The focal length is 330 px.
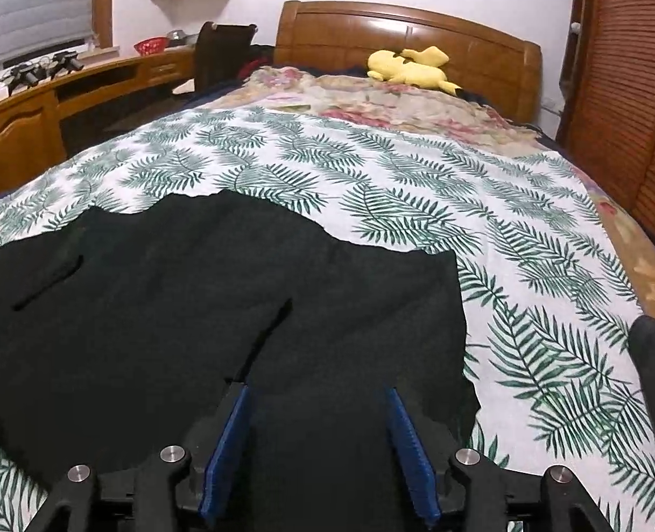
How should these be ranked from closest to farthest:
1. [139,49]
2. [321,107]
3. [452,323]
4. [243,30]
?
1. [452,323]
2. [321,107]
3. [243,30]
4. [139,49]

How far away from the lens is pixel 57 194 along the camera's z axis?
1.513 ft

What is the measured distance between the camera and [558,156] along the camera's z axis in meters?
0.69

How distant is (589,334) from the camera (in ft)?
0.91

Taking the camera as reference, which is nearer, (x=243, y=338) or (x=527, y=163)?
(x=243, y=338)

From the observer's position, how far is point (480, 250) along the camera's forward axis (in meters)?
0.38

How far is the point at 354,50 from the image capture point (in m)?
1.55

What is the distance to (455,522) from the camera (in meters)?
0.06

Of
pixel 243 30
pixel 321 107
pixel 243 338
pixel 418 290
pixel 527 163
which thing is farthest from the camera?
pixel 243 30

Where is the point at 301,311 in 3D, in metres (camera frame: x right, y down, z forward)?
(-0.018, 0.032, 0.234)

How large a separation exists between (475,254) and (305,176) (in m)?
0.29

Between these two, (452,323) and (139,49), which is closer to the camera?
(452,323)

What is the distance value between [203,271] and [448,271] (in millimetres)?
220

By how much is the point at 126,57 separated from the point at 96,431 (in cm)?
218.1

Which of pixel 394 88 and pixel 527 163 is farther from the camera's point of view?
pixel 394 88

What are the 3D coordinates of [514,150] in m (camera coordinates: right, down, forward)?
(0.554, -0.362, 0.836)

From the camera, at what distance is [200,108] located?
1.01 meters

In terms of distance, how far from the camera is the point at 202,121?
814mm

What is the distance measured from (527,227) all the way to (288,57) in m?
1.75

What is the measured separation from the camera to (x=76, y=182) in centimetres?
49.9

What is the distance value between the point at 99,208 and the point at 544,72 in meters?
2.15

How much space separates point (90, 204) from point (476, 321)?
0.55 meters

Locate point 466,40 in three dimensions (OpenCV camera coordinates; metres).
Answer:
(0.749, -1.250, 1.373)
